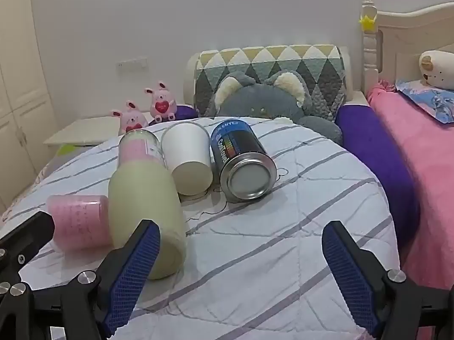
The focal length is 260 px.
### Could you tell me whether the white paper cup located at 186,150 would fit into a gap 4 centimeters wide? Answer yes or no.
no

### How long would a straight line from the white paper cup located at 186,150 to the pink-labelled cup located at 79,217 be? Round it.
15 centimeters

